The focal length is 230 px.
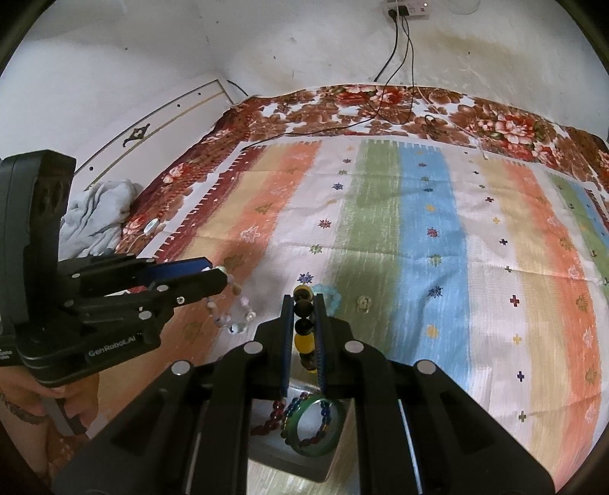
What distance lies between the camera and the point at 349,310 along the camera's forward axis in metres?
0.300

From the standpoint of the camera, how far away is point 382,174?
48.9cm

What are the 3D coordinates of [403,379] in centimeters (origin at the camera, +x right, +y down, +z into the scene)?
(3.4, 4.6, 6.6)

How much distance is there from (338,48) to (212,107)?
2.211 ft

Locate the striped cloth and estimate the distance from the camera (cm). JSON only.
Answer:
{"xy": [495, 248], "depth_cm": 29.9}

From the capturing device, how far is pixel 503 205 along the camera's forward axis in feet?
1.163

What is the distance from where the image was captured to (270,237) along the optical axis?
0.419 metres

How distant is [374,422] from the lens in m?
0.047

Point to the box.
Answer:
(320, 468)

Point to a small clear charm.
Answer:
[364,303]

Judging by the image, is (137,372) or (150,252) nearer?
(137,372)

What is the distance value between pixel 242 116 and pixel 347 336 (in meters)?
1.067

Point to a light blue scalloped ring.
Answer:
(329, 293)

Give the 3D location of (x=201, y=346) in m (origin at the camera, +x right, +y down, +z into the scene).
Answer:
(-0.147, 0.142, 0.287)

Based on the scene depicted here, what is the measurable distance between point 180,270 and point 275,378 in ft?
0.398

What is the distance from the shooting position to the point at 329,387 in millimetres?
67

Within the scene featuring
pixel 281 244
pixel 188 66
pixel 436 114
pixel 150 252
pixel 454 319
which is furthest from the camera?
pixel 188 66

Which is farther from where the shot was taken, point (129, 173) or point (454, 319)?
point (129, 173)

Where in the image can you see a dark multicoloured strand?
(301, 423)

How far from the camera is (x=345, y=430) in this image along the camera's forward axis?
7.60 inches

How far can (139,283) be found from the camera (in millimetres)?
135

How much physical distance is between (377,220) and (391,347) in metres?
0.226
